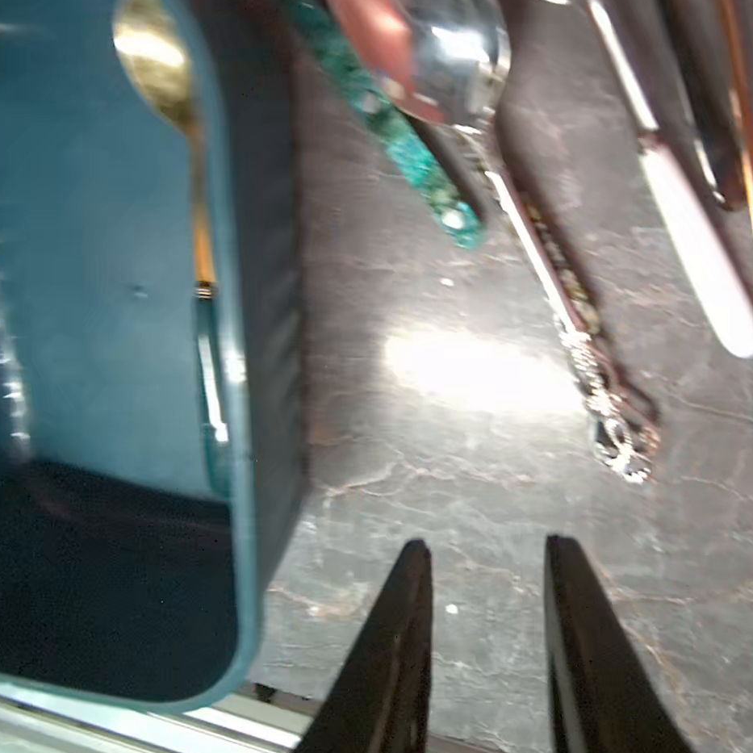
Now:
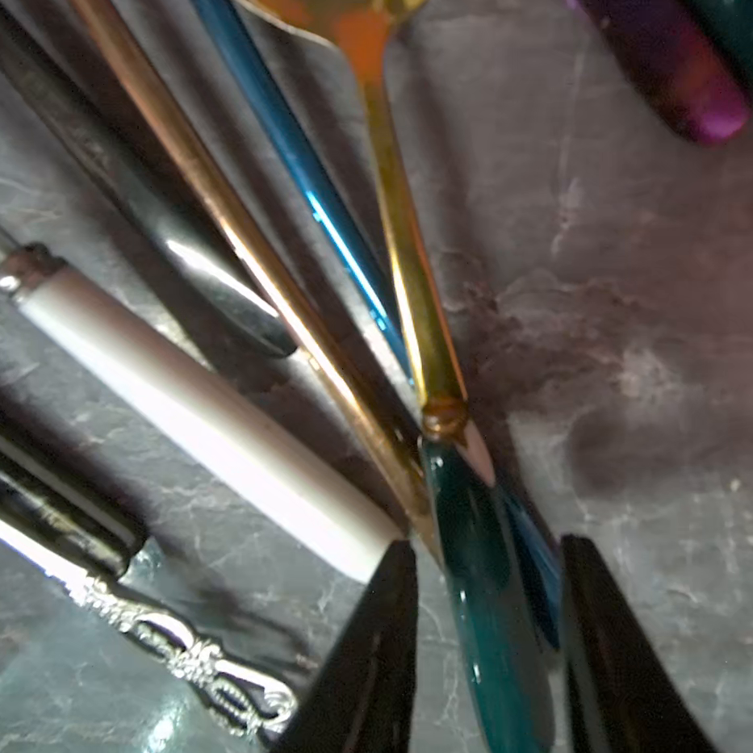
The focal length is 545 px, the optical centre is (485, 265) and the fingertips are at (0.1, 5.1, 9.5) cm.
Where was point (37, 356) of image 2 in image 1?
[583, 197]
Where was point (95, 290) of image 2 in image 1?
[679, 158]
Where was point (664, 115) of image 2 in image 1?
out of view
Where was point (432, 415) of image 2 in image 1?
out of view
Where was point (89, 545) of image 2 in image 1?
[583, 310]
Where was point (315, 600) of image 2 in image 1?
[677, 379]
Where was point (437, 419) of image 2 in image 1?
out of view
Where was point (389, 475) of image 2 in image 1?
out of view
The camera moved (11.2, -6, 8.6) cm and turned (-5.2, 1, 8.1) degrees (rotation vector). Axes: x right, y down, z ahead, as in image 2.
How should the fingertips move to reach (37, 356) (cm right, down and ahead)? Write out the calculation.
In image 1: (583, 197)
Lens distortion: small
Corrected for the turn = (583, 197) rotated by (5.2, -1, -8.1) degrees = (561, 134)
Parallax in x = 561 - 37 = 524 px
Pixels from centre = 561 - 485 = 76 px
Depth = (focal length · move right - pixels from centre · move ahead) / parallax = (545 · 11.2 - 76 · 8.6) / 524 = (6104 - 653.6) / 524 = 5450.4 / 524 = 10.4 cm
Right of the camera = (x - centre x) · depth / focal length = (37 - 485) · 10.4 / 545 = -8.5 cm
Down from the camera = (y - centre y) · depth / focal length = (356 - 265) · 10.4 / 545 = 1.7 cm
Offset = (right, down, depth) - fingertips = (-8.5, 1.7, 10.4) - (0.1, 5.1, 9.5) = (-8.6, -3.4, 0.9) cm
Would closing now pinch that exact spot? no
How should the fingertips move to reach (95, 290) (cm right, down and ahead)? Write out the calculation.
In image 1: (679, 158)
Lens distortion: small
Corrected for the turn = (679, 158) rotated by (5.2, -1, -8.1) degrees = (652, 80)
Parallax in x = 652 - 95 = 557 px
Pixels from centre = 652 - 485 = 167 px
Depth = (focal length · move right - pixels from centre · move ahead) / parallax = (545 · 11.2 - 167 · 8.6) / 557 = (6104 - 1436.2) / 557 = 4667.8 / 557 = 8.4 cm
Right of the camera = (x - centre x) · depth / focal length = (95 - 485) · 8.4 / 545 = -6.0 cm
Down from the camera = (y - centre y) · depth / focal length = (290 - 265) · 8.4 / 545 = 0.4 cm
Offset = (right, down, depth) - fingertips = (-6.0, 0.4, 8.4) - (0.1, 5.1, 9.5) = (-6.1, -4.7, -1.1) cm
Would closing now pinch that exact spot? no
